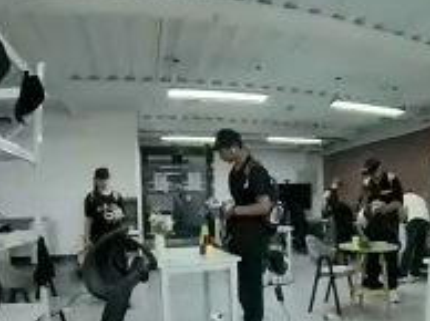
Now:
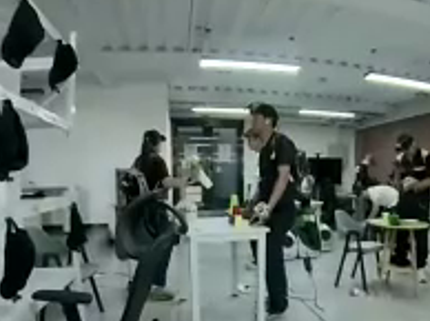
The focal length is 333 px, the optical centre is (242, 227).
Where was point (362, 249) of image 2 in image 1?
[334, 273]
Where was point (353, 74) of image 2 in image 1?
[319, 101]
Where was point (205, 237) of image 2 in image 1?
[176, 268]
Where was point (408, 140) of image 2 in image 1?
[375, 164]
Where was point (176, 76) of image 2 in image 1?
[144, 105]
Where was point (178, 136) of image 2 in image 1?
[147, 165]
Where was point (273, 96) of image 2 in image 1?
[242, 124]
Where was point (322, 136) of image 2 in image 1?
[290, 162]
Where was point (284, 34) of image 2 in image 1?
[251, 63]
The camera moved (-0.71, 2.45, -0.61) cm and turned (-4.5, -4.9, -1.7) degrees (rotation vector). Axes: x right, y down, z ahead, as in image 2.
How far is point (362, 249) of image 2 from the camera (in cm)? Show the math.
Match in image 1: (334, 273)
Lens distortion: small
With the camera's turn undone = (334, 273) rotated by (4.5, 4.9, 1.7) degrees = (364, 251)
Disparity in x = 364 - 362 = 2 px, too small to triangulate
Depth by eye ≈ 329.3 cm
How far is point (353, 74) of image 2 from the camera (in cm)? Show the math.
Match in image 1: (319, 101)
Lens distortion: too large to triangulate
Depth by eye ≈ 450.0 cm
